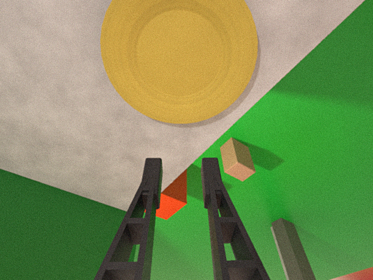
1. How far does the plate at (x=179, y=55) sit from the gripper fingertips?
roughly 19.1 centimetres
